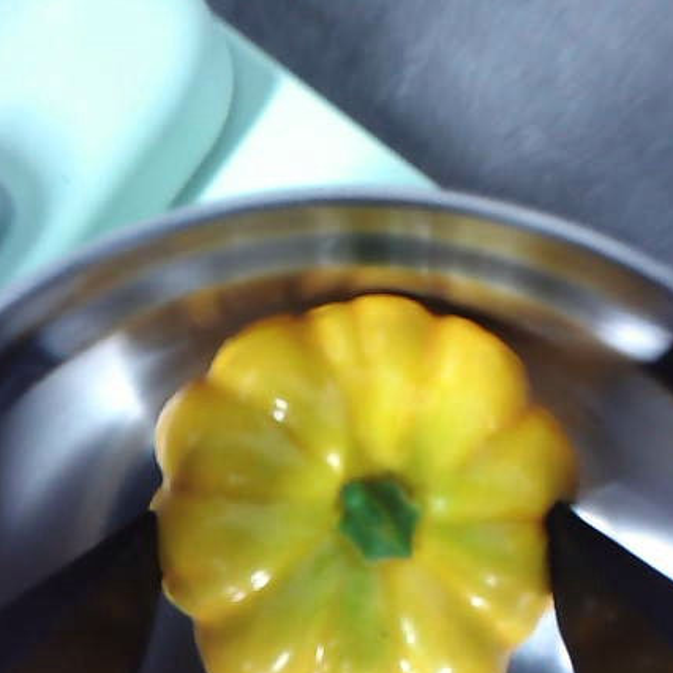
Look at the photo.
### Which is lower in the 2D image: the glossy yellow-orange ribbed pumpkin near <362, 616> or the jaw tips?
the glossy yellow-orange ribbed pumpkin near <362, 616>

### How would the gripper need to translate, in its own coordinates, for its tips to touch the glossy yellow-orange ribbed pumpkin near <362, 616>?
0.001 metres to the right, 0.009 metres down, 0.010 metres back

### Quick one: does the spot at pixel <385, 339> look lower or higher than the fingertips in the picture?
higher

